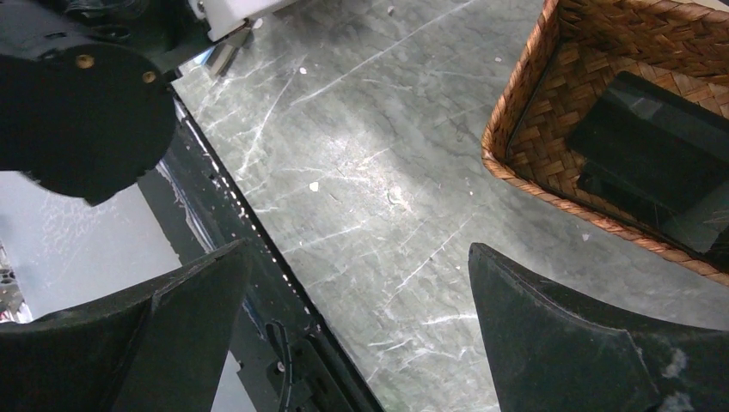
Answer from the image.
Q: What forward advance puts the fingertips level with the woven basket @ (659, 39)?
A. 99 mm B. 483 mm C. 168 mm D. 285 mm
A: A
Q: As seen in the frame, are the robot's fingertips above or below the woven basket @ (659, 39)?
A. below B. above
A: A
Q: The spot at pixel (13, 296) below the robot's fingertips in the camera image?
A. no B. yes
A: B
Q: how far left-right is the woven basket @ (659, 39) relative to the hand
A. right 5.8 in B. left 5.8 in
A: A
